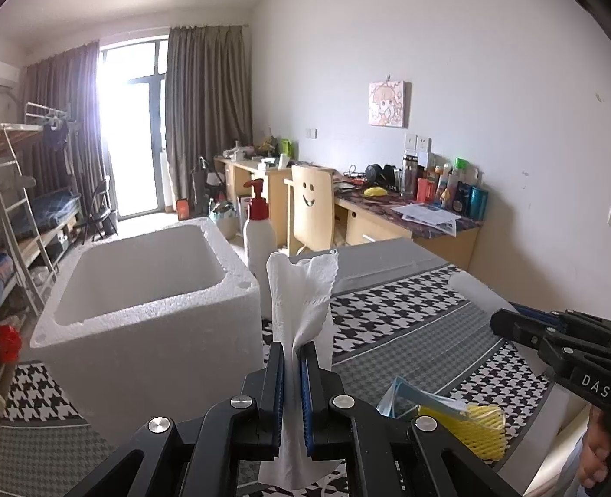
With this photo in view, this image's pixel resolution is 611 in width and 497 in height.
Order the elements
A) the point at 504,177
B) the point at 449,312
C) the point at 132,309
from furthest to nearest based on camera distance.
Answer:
the point at 504,177 > the point at 449,312 > the point at 132,309

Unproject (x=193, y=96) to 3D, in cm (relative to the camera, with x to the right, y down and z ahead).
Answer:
(-144.9, -209.9, 294.6)

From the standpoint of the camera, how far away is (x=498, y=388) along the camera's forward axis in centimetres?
25.8

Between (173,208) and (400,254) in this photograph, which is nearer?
(400,254)

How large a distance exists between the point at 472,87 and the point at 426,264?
1.043 meters

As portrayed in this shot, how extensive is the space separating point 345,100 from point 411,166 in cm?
90.7

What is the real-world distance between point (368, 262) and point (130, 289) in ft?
1.525

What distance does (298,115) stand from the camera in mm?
2369

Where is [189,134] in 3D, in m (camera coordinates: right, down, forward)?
(-1.513, -1.577, 3.125)

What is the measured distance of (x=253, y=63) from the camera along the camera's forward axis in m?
3.049

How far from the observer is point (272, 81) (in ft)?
8.888

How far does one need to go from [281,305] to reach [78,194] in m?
3.703

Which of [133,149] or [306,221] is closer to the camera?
[306,221]

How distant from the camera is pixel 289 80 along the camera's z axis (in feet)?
7.806

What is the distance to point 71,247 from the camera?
2.245 meters

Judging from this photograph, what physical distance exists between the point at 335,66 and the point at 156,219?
2.818 m

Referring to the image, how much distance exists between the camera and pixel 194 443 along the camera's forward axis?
5.4 centimetres

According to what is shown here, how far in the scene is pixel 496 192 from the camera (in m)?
0.984

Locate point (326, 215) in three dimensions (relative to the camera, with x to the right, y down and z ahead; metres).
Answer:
(0.095, -0.150, 1.194)

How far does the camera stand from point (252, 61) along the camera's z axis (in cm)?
304.9

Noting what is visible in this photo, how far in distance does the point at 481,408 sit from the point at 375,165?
4.404 ft

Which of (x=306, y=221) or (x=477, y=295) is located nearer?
(x=477, y=295)

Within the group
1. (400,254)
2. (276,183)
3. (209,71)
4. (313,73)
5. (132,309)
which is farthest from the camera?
(209,71)
